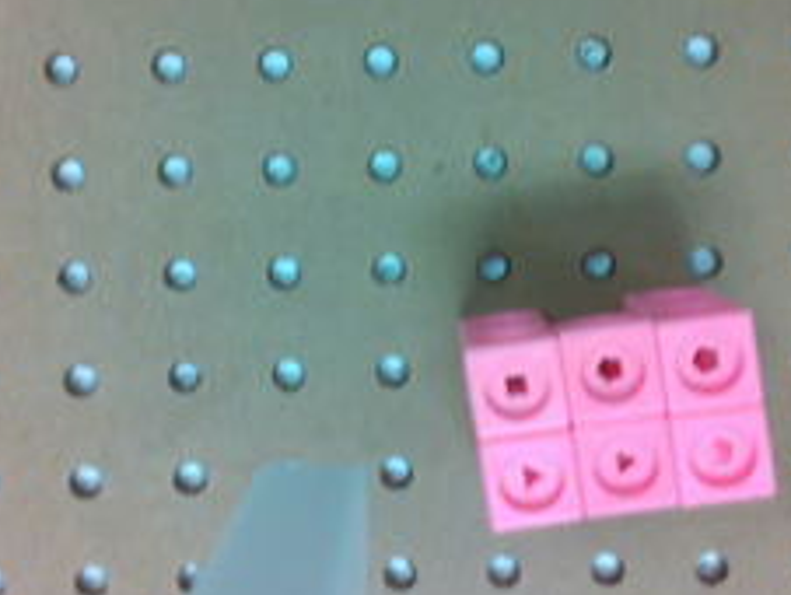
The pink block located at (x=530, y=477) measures 0.7 inches across.
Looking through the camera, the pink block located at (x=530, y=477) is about 8.7 inches away.
